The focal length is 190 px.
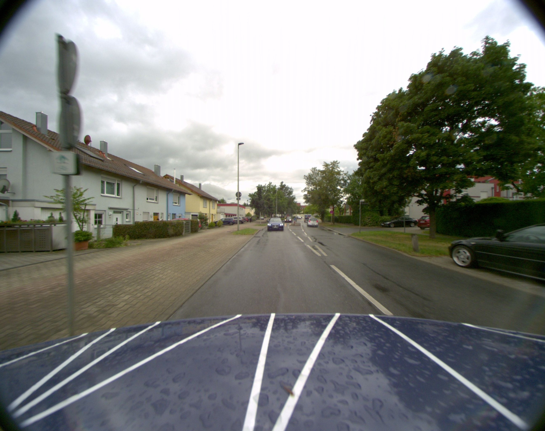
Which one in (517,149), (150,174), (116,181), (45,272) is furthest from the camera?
(150,174)

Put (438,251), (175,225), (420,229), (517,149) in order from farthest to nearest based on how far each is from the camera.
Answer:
(420,229) → (175,225) → (517,149) → (438,251)

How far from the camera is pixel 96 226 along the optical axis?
1285 cm

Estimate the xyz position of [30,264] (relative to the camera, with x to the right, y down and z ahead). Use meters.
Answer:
(-8.21, 1.59, 6.46)

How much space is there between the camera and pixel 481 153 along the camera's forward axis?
8.88 meters

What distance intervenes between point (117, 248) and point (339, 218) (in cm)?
3847

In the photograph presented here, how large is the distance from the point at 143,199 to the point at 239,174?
385 inches

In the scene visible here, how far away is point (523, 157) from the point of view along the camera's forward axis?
897 cm

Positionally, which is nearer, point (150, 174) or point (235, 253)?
point (235, 253)

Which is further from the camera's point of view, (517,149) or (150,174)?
(150,174)

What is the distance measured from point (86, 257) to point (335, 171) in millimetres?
31673

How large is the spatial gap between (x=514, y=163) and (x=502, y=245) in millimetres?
8821

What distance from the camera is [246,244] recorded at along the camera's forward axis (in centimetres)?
1131

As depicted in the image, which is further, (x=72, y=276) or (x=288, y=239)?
(x=288, y=239)

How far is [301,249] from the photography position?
30.4 ft

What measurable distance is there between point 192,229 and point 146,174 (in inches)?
445

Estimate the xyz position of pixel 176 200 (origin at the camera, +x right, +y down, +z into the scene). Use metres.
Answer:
(-12.90, -2.24, 25.33)

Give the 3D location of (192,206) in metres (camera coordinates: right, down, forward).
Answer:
(-14.13, -1.94, 33.38)

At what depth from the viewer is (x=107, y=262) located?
660 cm

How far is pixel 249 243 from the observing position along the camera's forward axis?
11856 mm

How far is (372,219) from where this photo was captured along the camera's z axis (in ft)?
90.2

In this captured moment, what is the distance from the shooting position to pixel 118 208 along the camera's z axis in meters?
15.9

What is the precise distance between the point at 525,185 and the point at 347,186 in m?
17.5
